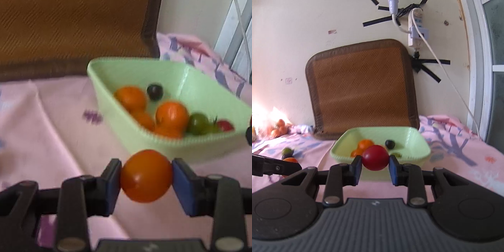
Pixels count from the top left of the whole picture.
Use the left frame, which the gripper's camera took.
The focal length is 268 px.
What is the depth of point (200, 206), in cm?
10.4
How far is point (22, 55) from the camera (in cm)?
38.8
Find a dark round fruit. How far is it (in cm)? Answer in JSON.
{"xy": [155, 91], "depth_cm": 37.0}
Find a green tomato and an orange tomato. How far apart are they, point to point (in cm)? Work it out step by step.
Green tomato: at (197, 123), depth ≈ 30.9 cm
Orange tomato: at (146, 176), depth ≈ 13.9 cm
Offset in the image plane ≈ 5.9 cm
Depth offset = 30.9 - 13.9 = 17.0 cm
Total distance = √(offset in the image plane² + depth offset²) = √(5.9² + 17.0²) = 18.0 cm
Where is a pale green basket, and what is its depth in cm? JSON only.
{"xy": [180, 143], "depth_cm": 22.0}
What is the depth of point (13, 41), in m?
0.38
